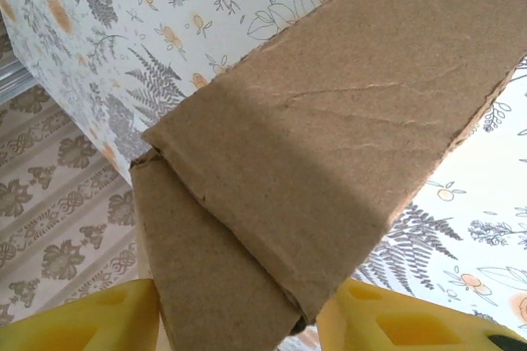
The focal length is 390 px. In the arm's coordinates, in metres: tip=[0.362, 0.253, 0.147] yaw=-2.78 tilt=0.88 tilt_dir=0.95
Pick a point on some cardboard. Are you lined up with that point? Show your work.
Cardboard: pixel (307, 144)
Going straight down, the gripper lands at: (472, 49)
Gap right in the picture ≈ -0.003 m
Gap up in the picture ≈ 0.033 m (measured in the arm's xy plane; from this camera angle, the point appears below the landing spot)
Picture right, in the arm's axes = (cos(yaw), sin(yaw)) = (cos(-2.78), sin(-2.78)) = (-0.935, -0.354)
Picture up, in the arm's axes = (-sin(yaw), cos(yaw)) = (0.354, -0.935)
Move = gap right * picture right + gap up * picture up = -0.003 * (-0.935, -0.354) + 0.033 * (0.354, -0.935) = (0.014, -0.030) m
Goal = tip + move = (0.362, 0.253) + (0.014, -0.030) = (0.376, 0.223) m
Length of the move = sqrt(0.014^2 + (-0.030)^2) = 0.033 m
Lined up (within 0.02 m)? 0.033 >= 0.02, so no
